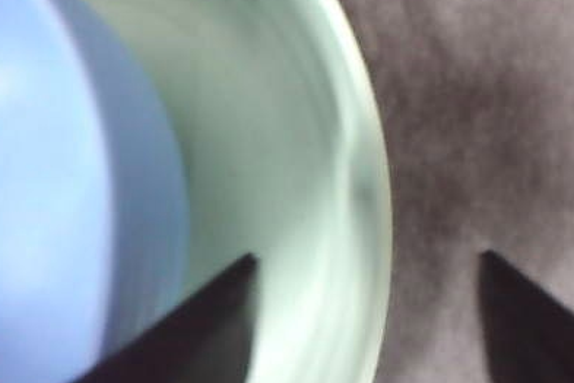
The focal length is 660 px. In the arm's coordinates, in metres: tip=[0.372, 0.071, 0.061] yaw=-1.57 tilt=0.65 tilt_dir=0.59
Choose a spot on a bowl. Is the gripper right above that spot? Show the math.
Bowl: pixel (5, 164)
Where the gripper would land: (382, 272)
Offset right in the image ≈ -0.116 m
Offset up in the image ≈ 0.024 m
Image right, in the arm's axes = (cos(yaw), sin(yaw)) = (cos(-1.57), sin(-1.57)) = (0.001, -1.000)
Image up, in the arm's axes = (-sin(yaw), cos(yaw)) = (1.000, 0.001)
Move = offset right × image right + offset up × image up = -0.116 × (0.001, -1.000) + 0.024 × (1.000, 0.001) = (0.024, 0.116) m
New position = tip + move = (0.372, 0.071) + (0.024, 0.116) = (0.396, 0.187) m
Length of the move = √(0.024² + 0.116²) = 0.118 m
Lined up (within 0.02 m)? 0.118 ≥ 0.02, so no
